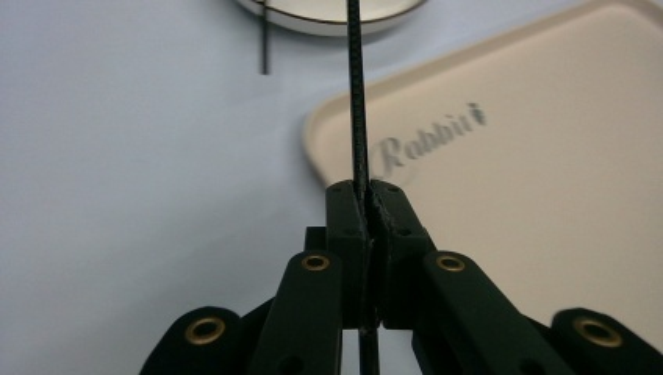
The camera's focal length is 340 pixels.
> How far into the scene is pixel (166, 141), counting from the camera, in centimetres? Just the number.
20.3
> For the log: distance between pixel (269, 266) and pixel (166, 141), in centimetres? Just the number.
10.0
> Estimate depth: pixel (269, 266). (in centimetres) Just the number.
17.4
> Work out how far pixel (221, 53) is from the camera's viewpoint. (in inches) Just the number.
9.5
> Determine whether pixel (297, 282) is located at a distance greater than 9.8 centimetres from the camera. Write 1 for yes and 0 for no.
0
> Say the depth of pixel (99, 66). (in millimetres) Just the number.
223
